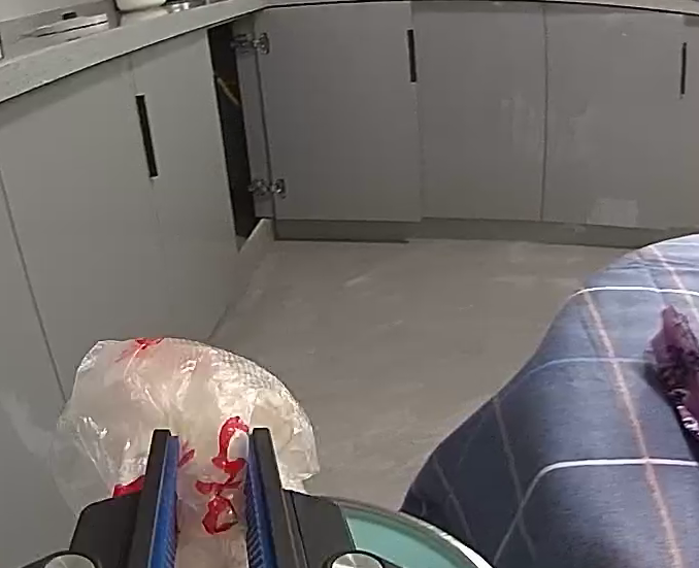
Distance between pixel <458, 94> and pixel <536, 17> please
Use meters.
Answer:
0.33
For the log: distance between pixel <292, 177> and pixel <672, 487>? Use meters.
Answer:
1.75
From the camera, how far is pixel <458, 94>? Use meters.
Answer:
1.77
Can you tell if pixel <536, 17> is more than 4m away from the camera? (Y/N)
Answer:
N
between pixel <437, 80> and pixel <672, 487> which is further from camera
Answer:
pixel <437, 80>
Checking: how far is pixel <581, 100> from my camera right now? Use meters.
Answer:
1.72
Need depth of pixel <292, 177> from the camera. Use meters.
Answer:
1.95
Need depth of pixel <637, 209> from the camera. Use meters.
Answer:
1.85
